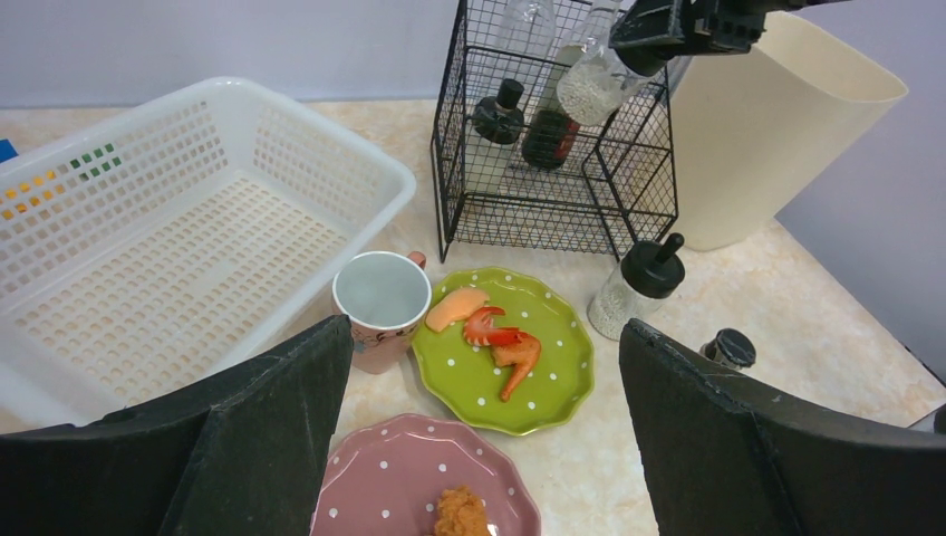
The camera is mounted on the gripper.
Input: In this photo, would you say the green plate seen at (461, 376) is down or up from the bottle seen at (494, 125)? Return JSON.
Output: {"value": "down"}
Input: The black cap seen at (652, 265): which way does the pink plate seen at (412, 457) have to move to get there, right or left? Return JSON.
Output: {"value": "right"}
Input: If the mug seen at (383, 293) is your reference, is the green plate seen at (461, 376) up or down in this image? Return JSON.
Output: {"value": "down"}
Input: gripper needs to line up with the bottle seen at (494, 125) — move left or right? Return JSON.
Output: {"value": "right"}
